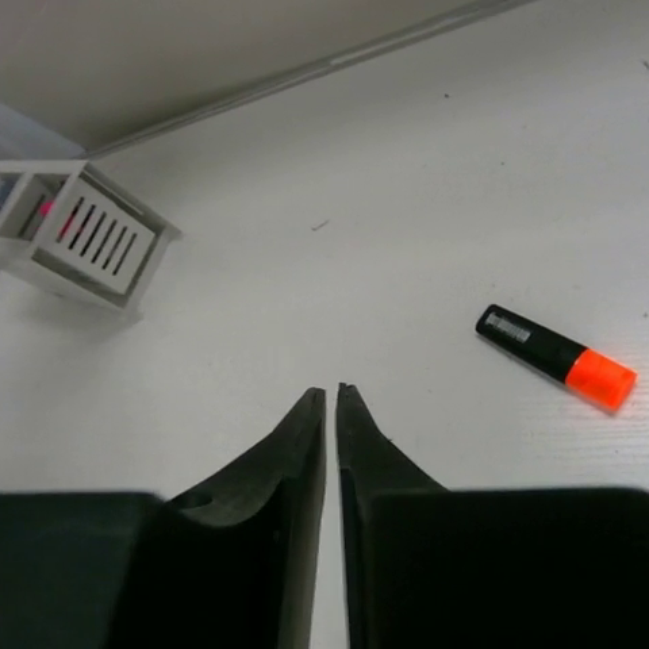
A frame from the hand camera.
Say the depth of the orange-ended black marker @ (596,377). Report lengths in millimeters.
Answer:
318 millimeters
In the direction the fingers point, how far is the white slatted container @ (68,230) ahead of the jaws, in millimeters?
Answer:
307 millimeters
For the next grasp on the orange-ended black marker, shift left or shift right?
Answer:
right
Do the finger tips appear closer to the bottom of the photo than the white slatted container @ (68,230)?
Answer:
yes
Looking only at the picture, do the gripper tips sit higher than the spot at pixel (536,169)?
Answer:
no
